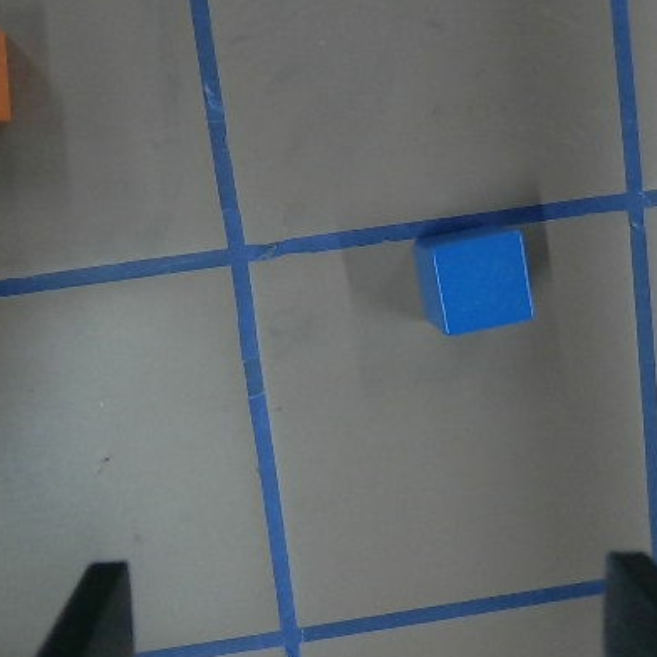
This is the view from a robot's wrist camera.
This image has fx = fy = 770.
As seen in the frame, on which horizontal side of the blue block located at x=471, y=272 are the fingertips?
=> left
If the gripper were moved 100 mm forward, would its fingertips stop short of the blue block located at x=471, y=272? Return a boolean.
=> true
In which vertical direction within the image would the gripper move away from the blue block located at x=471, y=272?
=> down
